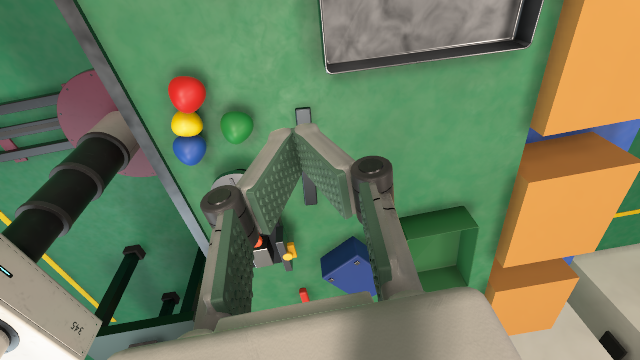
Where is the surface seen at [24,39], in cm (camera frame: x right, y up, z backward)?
(-119.2, 56.7, -126.0)

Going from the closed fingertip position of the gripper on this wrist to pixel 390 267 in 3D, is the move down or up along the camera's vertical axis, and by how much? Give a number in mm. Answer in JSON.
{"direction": "down", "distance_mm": 36}

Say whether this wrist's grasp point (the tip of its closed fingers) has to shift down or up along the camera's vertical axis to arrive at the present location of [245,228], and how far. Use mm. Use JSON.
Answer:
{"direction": "down", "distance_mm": 32}

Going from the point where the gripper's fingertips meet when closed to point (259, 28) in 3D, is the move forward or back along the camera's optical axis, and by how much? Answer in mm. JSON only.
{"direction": "forward", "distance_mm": 432}

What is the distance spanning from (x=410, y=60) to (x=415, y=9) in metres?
0.09

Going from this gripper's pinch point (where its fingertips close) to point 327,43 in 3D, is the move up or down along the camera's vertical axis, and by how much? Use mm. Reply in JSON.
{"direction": "up", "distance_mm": 256}

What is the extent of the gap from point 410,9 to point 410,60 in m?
0.09

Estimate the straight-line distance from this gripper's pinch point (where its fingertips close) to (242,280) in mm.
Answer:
73

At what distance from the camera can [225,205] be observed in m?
0.11

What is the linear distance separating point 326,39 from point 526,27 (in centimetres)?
38.6

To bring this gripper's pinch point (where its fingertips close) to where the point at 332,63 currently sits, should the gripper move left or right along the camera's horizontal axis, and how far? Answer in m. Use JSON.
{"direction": "right", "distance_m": 0.036}

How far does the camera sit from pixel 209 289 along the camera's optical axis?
8.7 centimetres

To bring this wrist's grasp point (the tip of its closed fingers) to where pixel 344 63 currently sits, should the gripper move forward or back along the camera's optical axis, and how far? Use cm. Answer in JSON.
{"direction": "forward", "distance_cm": 47.6}

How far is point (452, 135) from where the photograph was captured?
2.523ft

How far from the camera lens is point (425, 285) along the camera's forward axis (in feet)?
3.39

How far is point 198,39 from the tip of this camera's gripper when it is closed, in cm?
54.8

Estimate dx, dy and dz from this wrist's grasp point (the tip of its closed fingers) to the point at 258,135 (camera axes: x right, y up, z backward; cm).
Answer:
(-13.1, 9.0, -56.4)

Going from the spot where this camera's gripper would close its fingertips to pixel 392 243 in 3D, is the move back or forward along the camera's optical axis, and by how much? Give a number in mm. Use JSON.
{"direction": "back", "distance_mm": 69}

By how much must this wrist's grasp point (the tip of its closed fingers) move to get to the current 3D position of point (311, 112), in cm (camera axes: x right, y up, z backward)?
(-0.8, 13.8, -54.2)

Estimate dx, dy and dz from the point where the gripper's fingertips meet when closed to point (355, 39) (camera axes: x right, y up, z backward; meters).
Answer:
(0.081, 0.264, -0.457)
